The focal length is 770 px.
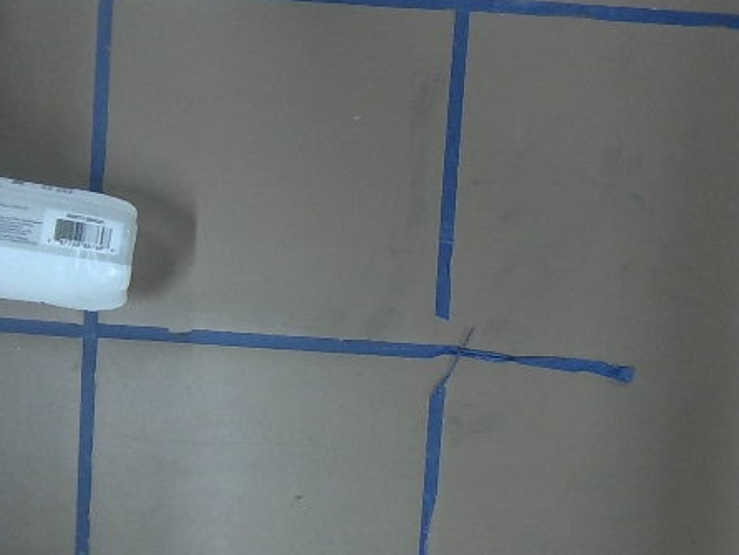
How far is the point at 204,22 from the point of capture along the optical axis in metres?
0.544

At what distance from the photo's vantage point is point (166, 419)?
54.7cm

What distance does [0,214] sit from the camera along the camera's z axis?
0.486 meters

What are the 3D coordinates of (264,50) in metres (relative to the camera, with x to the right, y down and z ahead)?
(-0.071, -0.154, 0.541)

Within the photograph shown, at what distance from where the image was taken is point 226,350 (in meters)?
0.544

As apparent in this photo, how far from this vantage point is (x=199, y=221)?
1.789 feet

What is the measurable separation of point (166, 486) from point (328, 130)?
27.4 centimetres

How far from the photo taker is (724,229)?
0.514 meters

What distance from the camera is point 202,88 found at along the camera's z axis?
544 mm

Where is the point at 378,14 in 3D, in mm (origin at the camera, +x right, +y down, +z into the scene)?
(7, -178, 534)

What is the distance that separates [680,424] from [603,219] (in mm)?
153

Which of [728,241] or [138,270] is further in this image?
[138,270]

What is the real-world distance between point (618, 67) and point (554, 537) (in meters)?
0.329

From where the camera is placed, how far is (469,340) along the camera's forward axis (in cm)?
52.9

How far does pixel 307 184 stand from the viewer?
21.21 inches

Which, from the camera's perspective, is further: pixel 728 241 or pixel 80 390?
pixel 80 390

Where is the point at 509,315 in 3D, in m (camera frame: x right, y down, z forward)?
(0.097, 0.026, 0.527)

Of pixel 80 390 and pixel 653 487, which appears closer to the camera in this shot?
pixel 653 487

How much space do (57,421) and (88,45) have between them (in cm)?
26.0

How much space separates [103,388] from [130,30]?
0.808 ft

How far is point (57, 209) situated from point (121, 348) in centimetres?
11.1
